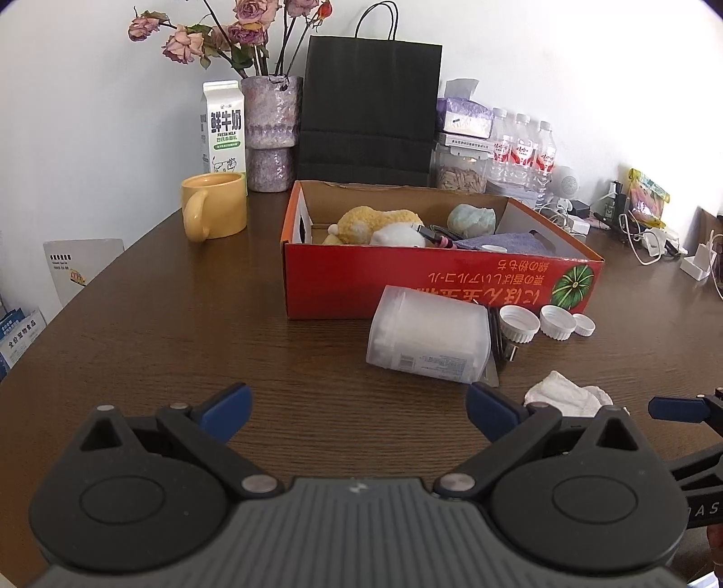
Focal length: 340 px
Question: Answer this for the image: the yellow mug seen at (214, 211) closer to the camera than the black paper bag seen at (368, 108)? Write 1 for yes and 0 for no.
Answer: 1

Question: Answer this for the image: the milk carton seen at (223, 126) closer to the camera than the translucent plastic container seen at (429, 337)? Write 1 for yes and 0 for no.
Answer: 0

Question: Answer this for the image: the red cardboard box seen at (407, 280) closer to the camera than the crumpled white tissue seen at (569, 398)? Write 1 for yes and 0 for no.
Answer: 0

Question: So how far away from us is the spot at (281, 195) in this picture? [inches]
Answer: 24.4 inches.

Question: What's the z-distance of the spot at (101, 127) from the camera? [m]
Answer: 0.615 metres.

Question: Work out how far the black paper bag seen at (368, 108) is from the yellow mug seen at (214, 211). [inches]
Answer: 13.8 inches.

